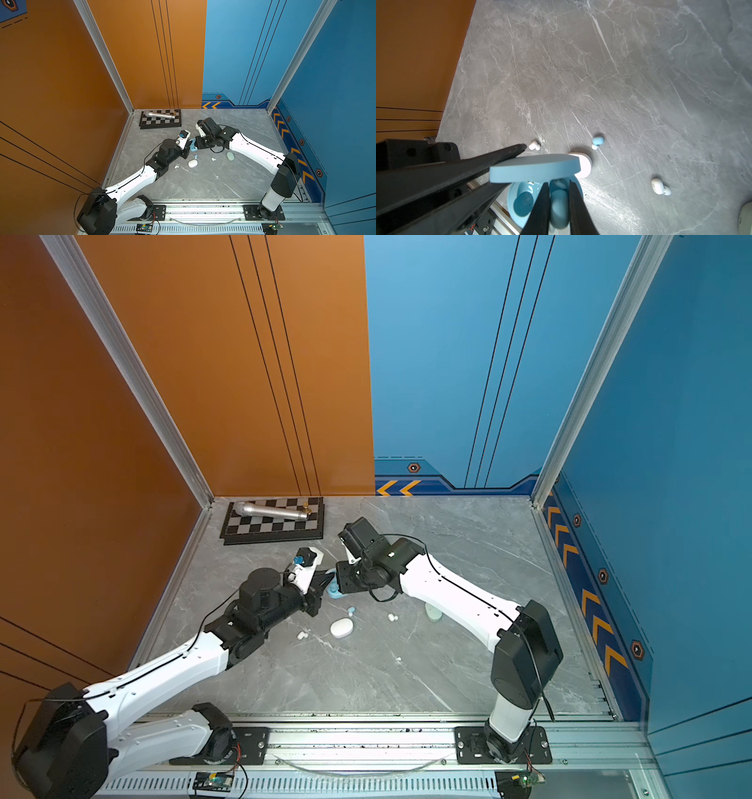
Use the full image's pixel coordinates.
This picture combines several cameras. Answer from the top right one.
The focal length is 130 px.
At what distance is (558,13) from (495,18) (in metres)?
0.207

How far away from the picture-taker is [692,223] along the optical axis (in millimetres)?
200

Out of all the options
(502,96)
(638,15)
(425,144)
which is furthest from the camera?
(502,96)

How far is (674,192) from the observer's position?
0.689 feet

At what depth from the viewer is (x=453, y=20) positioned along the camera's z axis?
442 mm

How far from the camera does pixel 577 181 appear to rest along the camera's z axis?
0.353 feet

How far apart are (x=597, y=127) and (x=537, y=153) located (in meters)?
0.148

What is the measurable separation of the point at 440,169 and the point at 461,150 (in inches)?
16.67

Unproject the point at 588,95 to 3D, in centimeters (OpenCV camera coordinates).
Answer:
(5.9, -3.7, 27.1)

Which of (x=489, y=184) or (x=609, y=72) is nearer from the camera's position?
(x=489, y=184)

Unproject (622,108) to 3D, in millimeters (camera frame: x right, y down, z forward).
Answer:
(117, -11, 245)

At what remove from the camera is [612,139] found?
249 mm

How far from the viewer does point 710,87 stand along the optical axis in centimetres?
20.1

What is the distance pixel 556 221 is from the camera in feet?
0.234

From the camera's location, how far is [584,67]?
0.277 metres

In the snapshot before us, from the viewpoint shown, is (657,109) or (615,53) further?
(615,53)

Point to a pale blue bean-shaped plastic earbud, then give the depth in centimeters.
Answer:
[558,205], 7.4 centimeters

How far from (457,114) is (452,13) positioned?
31.2cm
